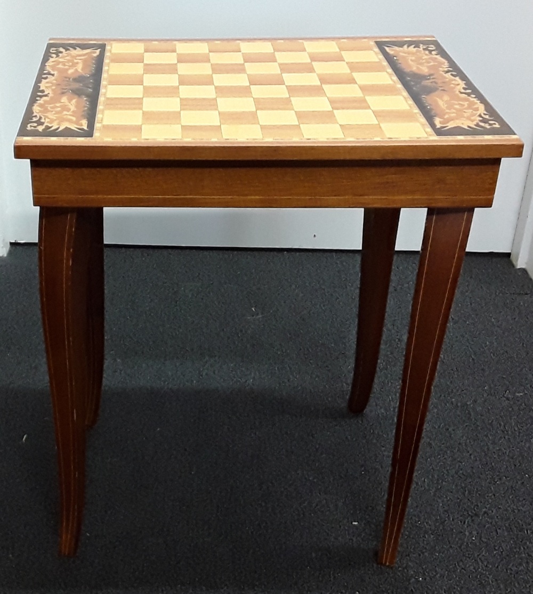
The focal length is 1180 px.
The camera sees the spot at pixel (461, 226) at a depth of 104.1 cm.
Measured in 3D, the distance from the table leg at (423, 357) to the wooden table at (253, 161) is 25.5 cm.
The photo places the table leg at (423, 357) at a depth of 110.2 cm.
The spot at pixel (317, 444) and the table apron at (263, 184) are 45.7 cm apart.
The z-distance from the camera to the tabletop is 107.3 cm.
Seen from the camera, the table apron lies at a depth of 100.6 cm.
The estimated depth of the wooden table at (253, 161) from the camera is 99.6 cm.
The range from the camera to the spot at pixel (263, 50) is 120.8 cm.
